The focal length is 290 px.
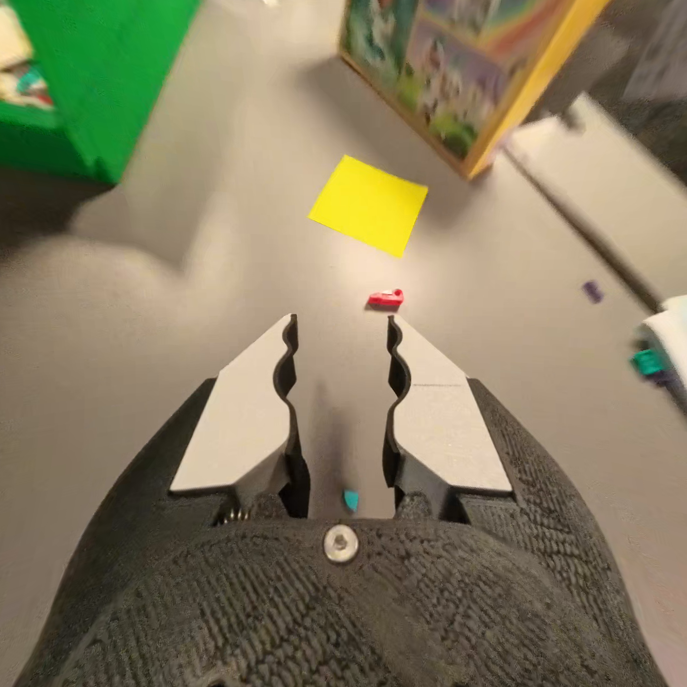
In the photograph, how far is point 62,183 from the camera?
19.6 cm

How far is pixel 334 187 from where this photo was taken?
235 mm

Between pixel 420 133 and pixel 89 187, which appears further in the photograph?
pixel 420 133

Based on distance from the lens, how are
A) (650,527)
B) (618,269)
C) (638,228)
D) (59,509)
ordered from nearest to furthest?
(59,509), (650,527), (618,269), (638,228)

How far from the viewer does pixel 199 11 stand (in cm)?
28.2

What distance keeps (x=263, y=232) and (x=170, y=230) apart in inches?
2.42

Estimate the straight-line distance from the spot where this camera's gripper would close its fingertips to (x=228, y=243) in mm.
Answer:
109

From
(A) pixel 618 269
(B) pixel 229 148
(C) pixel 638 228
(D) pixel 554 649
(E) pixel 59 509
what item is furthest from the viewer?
(C) pixel 638 228

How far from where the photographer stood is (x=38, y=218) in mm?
184

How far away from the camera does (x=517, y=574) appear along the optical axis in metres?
0.046

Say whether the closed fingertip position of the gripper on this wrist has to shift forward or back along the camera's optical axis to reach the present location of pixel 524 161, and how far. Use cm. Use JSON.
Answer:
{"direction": "forward", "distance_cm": 13.3}

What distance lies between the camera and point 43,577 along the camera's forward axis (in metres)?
0.128

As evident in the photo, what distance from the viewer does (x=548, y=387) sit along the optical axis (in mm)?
202

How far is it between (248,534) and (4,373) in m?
0.193

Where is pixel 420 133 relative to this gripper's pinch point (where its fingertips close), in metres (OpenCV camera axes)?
(0.073, -0.184, 0.118)

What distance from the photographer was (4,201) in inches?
7.26

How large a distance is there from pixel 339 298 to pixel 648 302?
0.267 m

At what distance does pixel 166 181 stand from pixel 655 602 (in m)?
0.408

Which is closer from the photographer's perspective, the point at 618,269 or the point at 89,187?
the point at 89,187

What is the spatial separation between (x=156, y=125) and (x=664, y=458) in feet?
1.455

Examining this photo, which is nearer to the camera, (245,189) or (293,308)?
(293,308)

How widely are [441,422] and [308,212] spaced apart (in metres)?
0.196

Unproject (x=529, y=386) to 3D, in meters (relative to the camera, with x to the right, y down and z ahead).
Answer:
(0.129, 0.030, 0.199)

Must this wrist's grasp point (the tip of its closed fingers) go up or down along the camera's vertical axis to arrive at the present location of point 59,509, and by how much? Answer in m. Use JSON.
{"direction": "down", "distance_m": 0.093}

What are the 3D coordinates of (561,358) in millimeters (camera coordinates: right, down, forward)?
(160, 11, 212)

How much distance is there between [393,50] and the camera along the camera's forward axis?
25.0cm

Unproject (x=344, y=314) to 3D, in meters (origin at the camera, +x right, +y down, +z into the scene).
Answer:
(0.000, -0.020, 0.197)
